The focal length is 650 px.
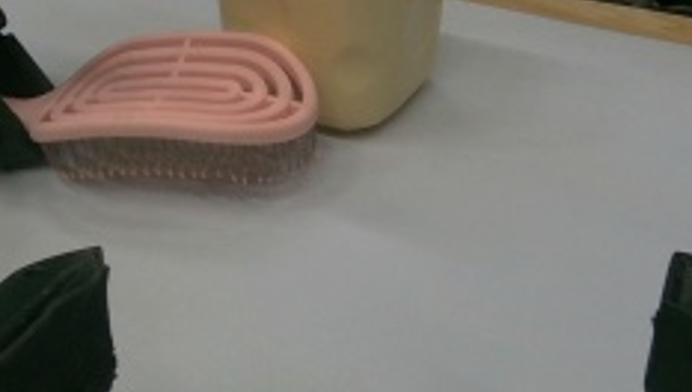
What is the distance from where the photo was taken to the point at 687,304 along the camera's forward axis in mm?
85

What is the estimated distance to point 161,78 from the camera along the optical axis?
0.856 ft

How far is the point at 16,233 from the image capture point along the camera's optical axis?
0.789 ft

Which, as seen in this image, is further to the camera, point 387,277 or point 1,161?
point 1,161

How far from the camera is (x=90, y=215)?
24.9cm

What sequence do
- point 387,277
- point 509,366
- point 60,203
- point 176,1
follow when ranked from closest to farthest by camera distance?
1. point 509,366
2. point 387,277
3. point 60,203
4. point 176,1

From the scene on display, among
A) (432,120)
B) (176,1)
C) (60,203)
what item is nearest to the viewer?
(60,203)

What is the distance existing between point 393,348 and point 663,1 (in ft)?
5.577

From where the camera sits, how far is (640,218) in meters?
0.245

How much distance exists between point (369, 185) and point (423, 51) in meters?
0.076

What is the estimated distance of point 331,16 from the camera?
0.257 meters

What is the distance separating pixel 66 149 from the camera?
0.263m

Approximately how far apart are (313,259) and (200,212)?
0.173 ft

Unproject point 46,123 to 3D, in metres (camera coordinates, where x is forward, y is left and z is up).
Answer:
(0.255, 0.120, 0.029)

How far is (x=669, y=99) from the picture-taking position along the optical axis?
1.043ft

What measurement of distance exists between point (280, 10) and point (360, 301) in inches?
4.92

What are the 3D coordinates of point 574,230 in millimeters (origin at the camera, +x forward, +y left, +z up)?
(240, -83, -13)

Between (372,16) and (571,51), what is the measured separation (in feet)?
0.498

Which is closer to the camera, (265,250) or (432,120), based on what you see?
(265,250)

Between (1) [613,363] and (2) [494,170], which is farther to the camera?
(2) [494,170]

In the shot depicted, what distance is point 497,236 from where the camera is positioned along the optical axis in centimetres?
23.7

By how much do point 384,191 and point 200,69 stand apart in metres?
0.089

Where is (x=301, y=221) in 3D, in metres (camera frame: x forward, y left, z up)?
(0.245, 0.017, -0.010)
